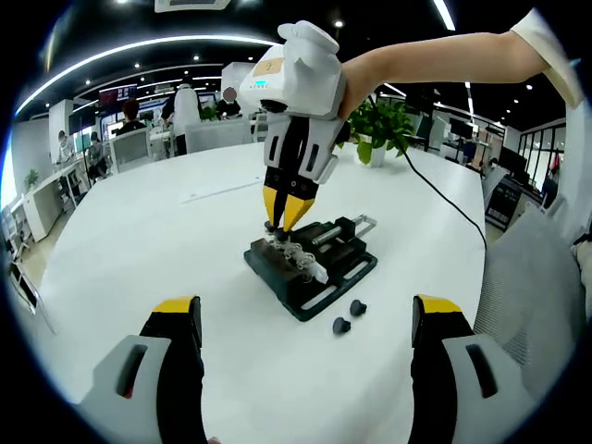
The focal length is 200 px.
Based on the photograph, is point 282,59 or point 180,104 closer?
point 282,59

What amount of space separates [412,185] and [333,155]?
56.6 centimetres

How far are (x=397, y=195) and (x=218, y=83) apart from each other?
6345mm

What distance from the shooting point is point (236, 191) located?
47.4 centimetres

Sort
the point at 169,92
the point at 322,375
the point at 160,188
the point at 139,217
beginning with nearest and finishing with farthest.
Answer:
the point at 322,375 → the point at 139,217 → the point at 160,188 → the point at 169,92

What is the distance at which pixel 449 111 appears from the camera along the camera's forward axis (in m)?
3.769

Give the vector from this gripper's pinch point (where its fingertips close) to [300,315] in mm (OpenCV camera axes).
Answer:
(-7, 48, 74)

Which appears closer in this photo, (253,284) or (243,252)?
(253,284)

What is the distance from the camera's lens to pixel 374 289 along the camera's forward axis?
230mm

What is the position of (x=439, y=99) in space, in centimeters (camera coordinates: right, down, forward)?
(377.2, -321.3, 370.0)

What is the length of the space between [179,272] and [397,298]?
0.975ft

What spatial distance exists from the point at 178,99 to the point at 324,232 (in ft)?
7.372

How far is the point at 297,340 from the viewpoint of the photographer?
0.552 ft

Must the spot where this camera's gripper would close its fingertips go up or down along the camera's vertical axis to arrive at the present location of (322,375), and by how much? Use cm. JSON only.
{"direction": "down", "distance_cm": 8.7}

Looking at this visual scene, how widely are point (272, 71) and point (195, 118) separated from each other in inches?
86.74

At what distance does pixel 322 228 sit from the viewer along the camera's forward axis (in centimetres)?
31.0

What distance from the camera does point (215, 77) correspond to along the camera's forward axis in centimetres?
431.5

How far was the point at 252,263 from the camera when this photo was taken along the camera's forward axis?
0.805 ft

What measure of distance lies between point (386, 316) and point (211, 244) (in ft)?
0.900

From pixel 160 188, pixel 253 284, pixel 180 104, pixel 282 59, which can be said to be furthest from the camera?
pixel 180 104

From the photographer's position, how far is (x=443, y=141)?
138.75 inches

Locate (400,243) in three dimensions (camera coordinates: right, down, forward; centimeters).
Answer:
(17.4, 5.0, 32.0)

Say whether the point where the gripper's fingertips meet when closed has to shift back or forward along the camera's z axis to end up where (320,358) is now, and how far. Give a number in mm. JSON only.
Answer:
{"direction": "forward", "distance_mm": 36}

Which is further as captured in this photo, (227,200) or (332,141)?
(227,200)

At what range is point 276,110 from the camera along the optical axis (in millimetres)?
139

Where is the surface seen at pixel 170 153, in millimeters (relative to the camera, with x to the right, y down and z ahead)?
(-1652, -782, 1946)

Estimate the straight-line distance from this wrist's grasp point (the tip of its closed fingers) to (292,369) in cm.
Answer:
8.8
